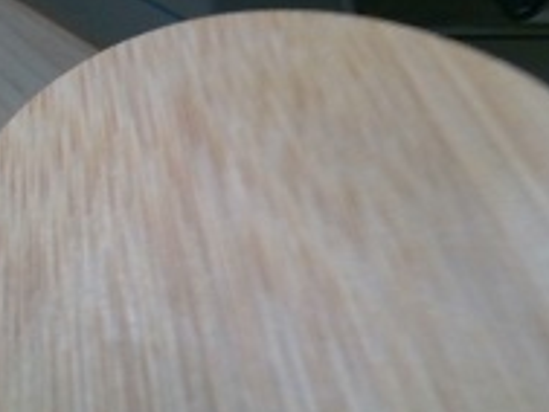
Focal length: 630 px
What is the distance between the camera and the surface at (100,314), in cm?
6.4 centimeters

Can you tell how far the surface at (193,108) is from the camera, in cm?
8.3 centimeters

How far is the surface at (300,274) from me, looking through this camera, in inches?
2.7 inches

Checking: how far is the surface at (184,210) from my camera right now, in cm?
7.3 centimeters

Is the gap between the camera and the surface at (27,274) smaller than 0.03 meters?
no

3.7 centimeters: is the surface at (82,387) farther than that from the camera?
yes

